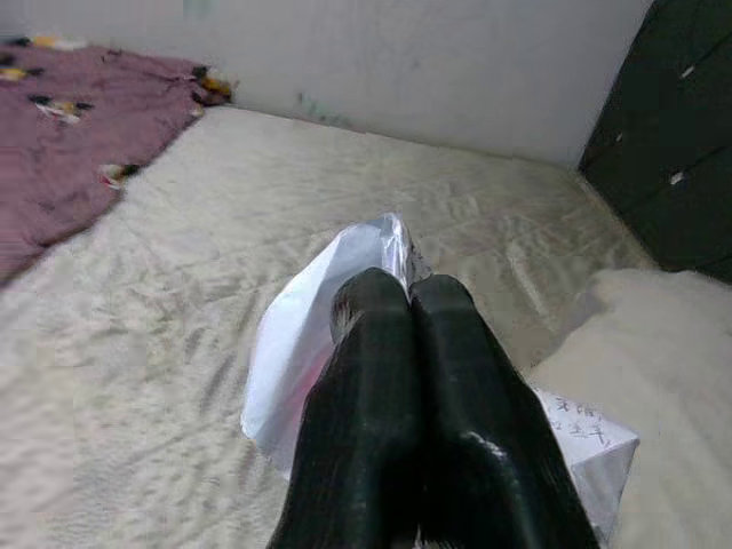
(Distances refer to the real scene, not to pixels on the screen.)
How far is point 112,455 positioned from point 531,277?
28.21 inches

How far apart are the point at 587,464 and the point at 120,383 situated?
0.558 meters

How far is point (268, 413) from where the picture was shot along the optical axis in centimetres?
9.9

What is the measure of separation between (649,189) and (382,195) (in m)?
0.590

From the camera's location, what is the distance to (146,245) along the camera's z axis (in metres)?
0.760

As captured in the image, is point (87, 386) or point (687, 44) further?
point (687, 44)

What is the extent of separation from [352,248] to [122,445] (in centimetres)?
48.2

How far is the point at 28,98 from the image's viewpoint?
41.73 inches

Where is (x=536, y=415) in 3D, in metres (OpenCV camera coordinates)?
(0.025, 0.021, 0.066)

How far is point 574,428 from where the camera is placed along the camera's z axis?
0.111 meters

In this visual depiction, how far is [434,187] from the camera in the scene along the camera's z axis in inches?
44.01

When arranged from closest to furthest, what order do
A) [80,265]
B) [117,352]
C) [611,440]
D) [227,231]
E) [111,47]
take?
[611,440] → [117,352] → [80,265] → [227,231] → [111,47]

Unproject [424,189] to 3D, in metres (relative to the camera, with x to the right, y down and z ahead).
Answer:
(0.144, -0.194, 1.104)

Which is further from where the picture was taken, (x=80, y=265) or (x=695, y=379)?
(x=80, y=265)

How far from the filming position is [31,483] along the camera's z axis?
1.450 ft

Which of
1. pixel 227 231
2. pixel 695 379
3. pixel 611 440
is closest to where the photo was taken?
pixel 611 440

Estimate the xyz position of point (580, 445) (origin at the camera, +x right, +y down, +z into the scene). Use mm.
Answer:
(50, 40, 107)

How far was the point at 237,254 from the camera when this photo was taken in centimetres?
77.9

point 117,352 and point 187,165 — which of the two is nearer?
point 117,352

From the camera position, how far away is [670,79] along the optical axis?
3.318 ft

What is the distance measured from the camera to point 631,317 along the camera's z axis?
1.853 ft

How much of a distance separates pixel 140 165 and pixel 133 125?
171 millimetres

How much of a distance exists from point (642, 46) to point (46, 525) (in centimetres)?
141.7
